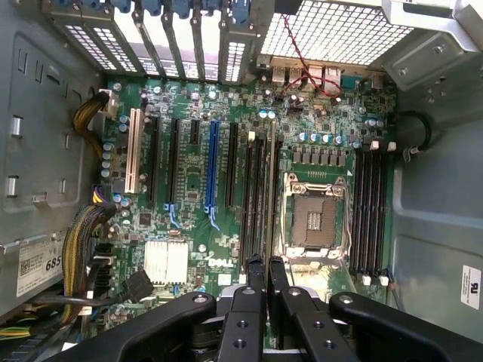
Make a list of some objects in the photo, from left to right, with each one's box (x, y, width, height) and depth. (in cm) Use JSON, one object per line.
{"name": "black yellow cable bundle", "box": [29, 203, 88, 132], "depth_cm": 22.6}
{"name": "black cable", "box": [31, 295, 91, 12], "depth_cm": 22.2}
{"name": "black yellow cable bundle", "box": [73, 92, 36, 67], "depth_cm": 24.1}
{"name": "green computer motherboard", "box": [97, 75, 299, 253], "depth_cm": 31.8}
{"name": "black memory slot", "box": [147, 118, 15, 90], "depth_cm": 30.5}
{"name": "black memory slot", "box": [167, 119, 14, 85], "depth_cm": 30.7}
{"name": "black memory slot", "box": [189, 119, 11, 26], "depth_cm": 30.9}
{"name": "blue expansion slot", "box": [205, 120, 15, 111], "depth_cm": 31.2}
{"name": "black memory slot", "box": [225, 123, 13, 84], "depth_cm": 31.1}
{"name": "black memory slot", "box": [238, 143, 16, 125], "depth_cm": 31.8}
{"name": "black memory slot", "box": [249, 133, 16, 122], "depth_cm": 32.0}
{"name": "black memory slot", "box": [269, 134, 15, 111], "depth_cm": 31.5}
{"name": "black memory slot", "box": [349, 152, 15, 120], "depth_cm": 32.9}
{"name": "black memory slot", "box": [355, 152, 13, 120], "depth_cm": 33.2}
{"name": "black memory slot", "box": [360, 154, 13, 118], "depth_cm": 33.2}
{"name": "black memory slot", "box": [368, 153, 12, 120], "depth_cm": 33.2}
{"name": "black memory slot", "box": [375, 155, 15, 116], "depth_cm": 33.2}
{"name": "black cable", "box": [398, 111, 34, 40], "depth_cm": 28.9}

